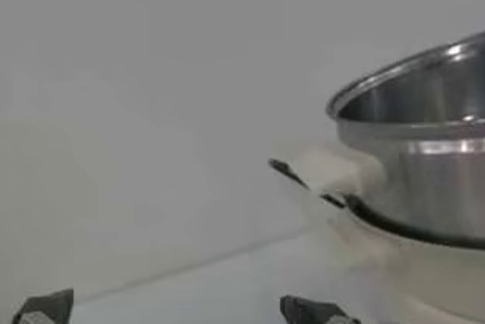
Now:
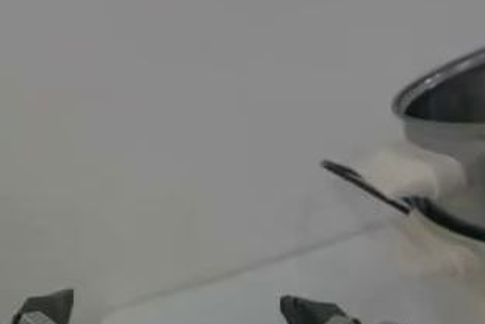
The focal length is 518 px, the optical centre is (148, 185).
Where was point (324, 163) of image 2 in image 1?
[271, 162]
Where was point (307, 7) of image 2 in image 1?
[257, 10]
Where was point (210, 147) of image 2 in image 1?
[162, 145]
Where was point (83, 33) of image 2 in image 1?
[37, 28]
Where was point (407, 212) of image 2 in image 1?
[342, 209]
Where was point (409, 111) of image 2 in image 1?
[342, 113]
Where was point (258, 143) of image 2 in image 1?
[209, 141]
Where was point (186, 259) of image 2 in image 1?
[138, 254]
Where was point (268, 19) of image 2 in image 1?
[219, 21]
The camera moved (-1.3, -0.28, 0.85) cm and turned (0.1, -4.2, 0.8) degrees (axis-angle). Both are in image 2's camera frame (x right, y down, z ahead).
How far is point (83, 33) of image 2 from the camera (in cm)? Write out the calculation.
Match in image 1: (37, 28)
Lens distortion: small
Corrected for the turn = (37, 28) rotated by (-0.1, 4.2, -0.8) degrees = (74, 32)
Parallax in x = 74 - 83 = -9 px, too small to triangulate
Estimated depth ~ 61.7 cm
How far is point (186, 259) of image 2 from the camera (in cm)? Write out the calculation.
Match in image 1: (138, 254)
Lens distortion: small
Corrected for the turn = (138, 254) rotated by (-0.1, 4.2, -0.8) degrees = (177, 255)
Parallax in x = 177 - 186 = -9 px, too small to triangulate
Estimated depth ~ 68.2 cm
